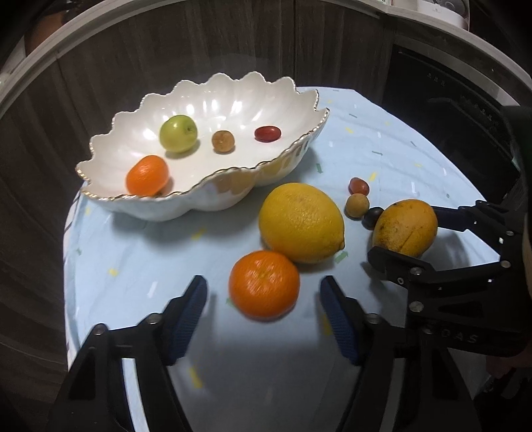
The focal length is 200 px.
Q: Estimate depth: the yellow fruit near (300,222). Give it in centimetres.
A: It's about 12.1 centimetres away.
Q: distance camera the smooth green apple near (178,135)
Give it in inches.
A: I'd estimate 8.0 inches.
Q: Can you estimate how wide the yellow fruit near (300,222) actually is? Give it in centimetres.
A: The yellow fruit near (300,222): about 5.6 centimetres.
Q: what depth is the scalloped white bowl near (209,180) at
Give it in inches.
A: I'd estimate 4.3 inches.
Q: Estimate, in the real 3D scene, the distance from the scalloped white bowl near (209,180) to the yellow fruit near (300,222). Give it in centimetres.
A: 5.8 centimetres
